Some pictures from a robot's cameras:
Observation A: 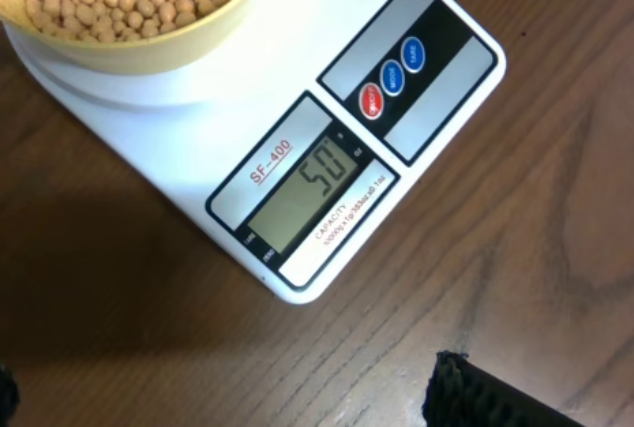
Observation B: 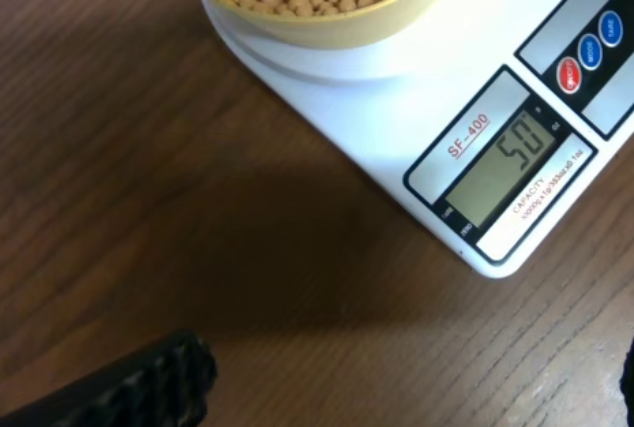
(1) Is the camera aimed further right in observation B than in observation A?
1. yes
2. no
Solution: 2.
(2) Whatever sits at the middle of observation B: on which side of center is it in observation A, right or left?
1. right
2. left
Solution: 2.
